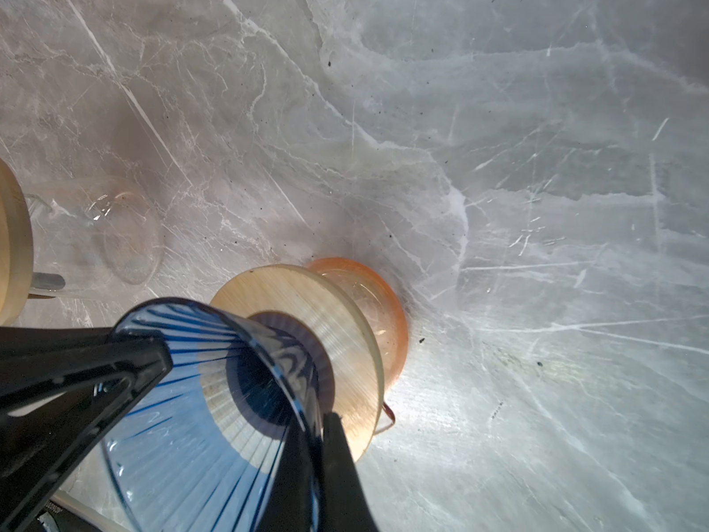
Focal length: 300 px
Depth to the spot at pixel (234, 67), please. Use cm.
24.2 cm.
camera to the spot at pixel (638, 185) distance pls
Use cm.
18.5 cm.
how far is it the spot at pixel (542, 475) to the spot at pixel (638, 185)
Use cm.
17.5 cm.
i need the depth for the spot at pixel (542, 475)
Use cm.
21.2 cm.
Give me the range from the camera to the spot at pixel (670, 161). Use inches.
7.1 in.
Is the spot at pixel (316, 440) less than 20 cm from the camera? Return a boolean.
True
